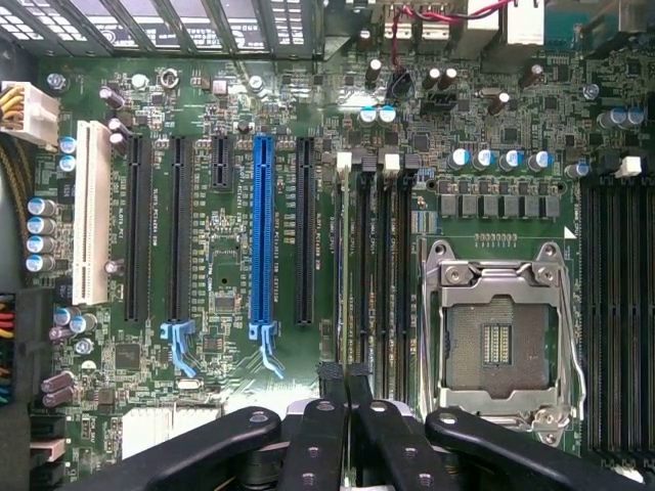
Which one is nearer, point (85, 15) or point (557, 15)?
point (85, 15)

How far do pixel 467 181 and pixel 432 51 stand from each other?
0.068 m

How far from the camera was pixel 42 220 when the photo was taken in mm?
192

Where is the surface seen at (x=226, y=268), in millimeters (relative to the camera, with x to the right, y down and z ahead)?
(-50, 9, 200)

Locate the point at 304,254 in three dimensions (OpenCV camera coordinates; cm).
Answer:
(-1.1, 0.2, 19.8)

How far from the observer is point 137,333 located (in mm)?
199

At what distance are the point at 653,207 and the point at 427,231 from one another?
4.55 inches

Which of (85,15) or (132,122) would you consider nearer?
(85,15)

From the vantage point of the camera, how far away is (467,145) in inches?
8.03

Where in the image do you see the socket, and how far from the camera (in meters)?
[498,332], 0.199 meters

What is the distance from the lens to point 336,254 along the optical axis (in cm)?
20.1

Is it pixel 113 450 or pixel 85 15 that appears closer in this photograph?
pixel 85 15

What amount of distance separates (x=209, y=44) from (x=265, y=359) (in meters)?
0.153

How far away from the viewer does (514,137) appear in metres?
0.205

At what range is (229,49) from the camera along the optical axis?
0.196m

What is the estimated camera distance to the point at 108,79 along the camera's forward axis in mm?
201

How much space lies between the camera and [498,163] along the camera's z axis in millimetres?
203

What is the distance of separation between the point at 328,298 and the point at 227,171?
79 mm

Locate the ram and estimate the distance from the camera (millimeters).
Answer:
(342,257), 200 millimeters
